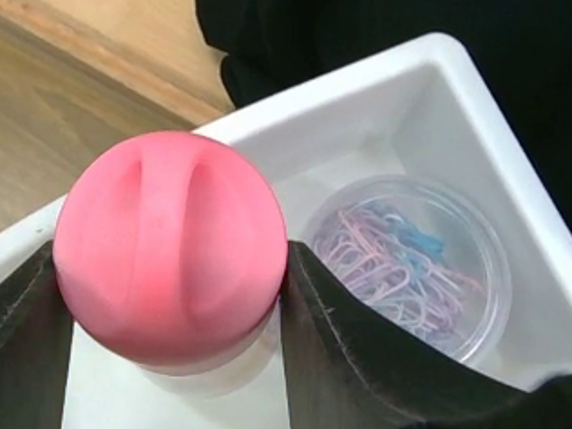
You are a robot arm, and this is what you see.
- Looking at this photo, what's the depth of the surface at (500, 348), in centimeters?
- The depth is 22.0 cm.
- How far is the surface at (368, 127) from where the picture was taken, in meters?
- The surface at (368, 127) sits about 0.234 m away.
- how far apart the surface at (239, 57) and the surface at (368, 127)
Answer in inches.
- About 8.2 in, straight-line.
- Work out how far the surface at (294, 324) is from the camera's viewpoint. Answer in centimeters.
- I'd estimate 12.3 cm.
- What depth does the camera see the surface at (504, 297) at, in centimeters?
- Roughly 20.9 cm from the viewpoint.
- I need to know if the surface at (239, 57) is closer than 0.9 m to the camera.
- Yes
